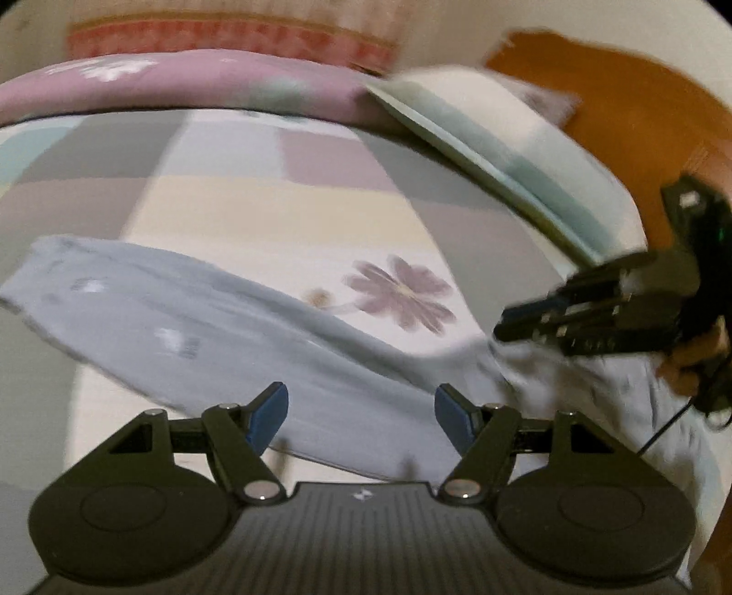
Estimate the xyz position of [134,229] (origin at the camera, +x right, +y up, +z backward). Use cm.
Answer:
(-21.8, 7.7, -26.9)

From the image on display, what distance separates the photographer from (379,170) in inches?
20.71

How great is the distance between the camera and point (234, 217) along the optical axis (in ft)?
1.067

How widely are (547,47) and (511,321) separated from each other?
151.0 centimetres

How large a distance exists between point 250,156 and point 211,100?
10.32 inches

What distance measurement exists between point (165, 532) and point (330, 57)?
241.7 cm

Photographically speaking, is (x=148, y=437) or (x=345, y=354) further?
(x=345, y=354)

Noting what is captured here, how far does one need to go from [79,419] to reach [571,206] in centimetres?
71.3

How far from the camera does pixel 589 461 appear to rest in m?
0.057

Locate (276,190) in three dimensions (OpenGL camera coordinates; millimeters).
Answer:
(-104, 144, -388)

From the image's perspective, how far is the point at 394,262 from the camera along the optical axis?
35.6 cm

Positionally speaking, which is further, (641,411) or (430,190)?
(430,190)

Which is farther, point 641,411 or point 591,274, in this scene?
point 641,411

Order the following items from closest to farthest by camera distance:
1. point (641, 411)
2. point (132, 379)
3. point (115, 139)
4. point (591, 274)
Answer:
point (132, 379)
point (591, 274)
point (641, 411)
point (115, 139)

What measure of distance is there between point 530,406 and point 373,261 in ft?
0.681

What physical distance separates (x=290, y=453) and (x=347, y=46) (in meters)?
2.371

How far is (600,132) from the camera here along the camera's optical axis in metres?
0.799

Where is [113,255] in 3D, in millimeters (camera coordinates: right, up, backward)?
(-216, 46, -238)

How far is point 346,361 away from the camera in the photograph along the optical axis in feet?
0.818

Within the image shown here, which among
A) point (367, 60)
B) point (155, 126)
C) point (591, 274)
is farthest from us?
point (367, 60)

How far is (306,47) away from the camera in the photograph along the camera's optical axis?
167.8cm

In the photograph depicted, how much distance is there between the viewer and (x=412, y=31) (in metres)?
1.754

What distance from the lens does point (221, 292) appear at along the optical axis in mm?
254
